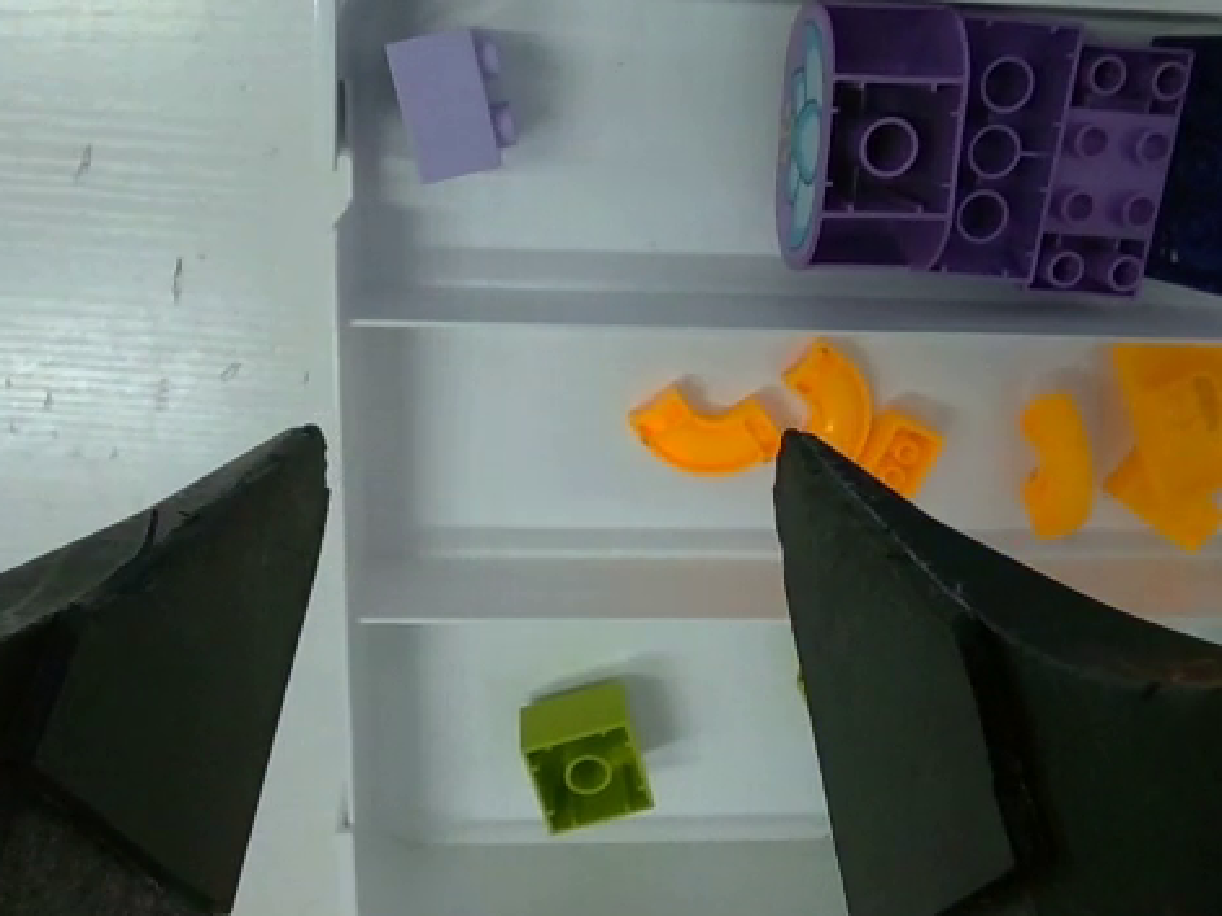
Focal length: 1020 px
Query: If the robot kept only the right half of the image, would the part of the white tray seen at (x=354, y=232) still be visible?
Result: no
Query: Would swinging the camera right bring the white tray seen at (x=354, y=232) closer to the middle of the image?
Result: no
